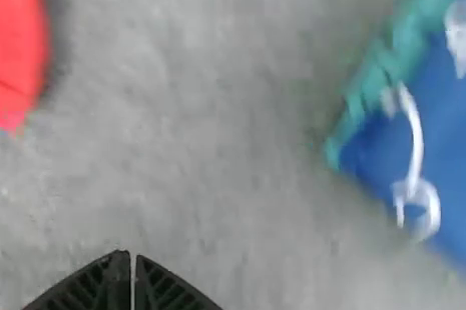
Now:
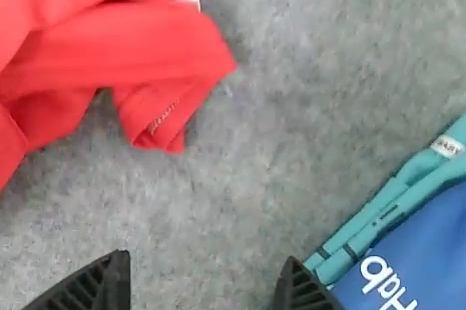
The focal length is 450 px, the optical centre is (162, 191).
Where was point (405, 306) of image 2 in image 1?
out of view
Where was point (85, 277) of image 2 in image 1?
on the gripper
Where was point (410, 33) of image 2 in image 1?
out of view
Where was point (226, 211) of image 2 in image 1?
[259, 23]
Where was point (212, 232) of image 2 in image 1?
[246, 55]
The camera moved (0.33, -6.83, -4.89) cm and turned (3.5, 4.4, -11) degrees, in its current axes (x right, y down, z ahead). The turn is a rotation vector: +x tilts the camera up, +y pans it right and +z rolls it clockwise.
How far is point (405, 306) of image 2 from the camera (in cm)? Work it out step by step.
Same point in image 1: out of view, so can't triangulate
Estimated depth ≈ 25.6 cm
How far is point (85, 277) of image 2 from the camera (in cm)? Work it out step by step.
Same point in image 1: it moves with the camera, so can't triangulate
Estimated depth ≈ 11.9 cm
